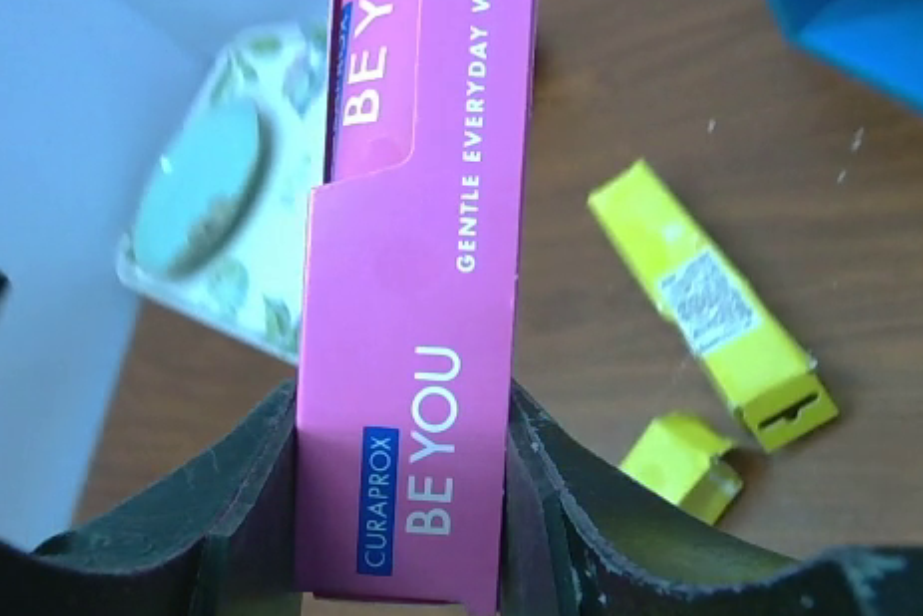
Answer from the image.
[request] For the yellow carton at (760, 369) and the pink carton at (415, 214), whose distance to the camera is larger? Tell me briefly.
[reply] The yellow carton is deeper.
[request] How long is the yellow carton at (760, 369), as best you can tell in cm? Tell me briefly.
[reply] Probably 17.1 cm.
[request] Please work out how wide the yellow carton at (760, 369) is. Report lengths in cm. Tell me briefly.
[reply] The yellow carton at (760, 369): about 3.9 cm.
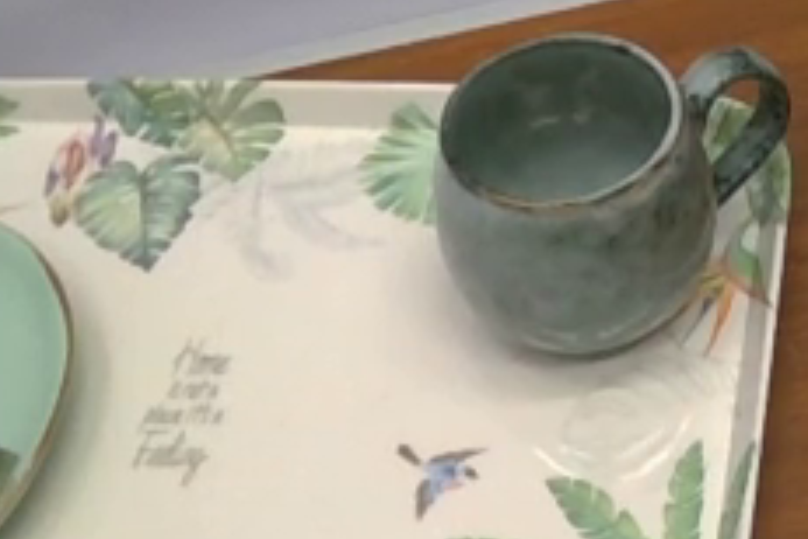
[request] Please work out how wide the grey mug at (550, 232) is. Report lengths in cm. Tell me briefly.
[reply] The grey mug at (550, 232): about 9.5 cm.
